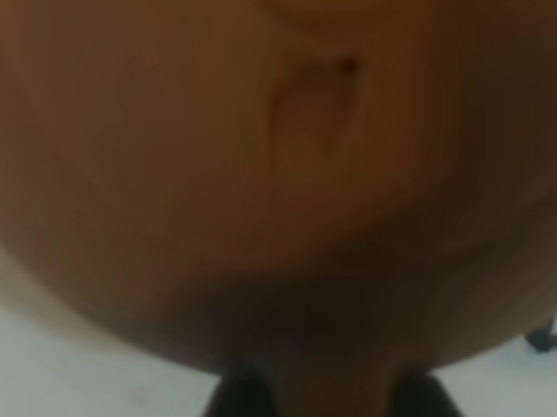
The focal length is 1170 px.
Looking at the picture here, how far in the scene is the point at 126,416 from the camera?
21.4 cm

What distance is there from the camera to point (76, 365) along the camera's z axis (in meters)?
0.213

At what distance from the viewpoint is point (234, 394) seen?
0.113m

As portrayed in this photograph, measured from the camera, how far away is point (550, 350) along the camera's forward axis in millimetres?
220
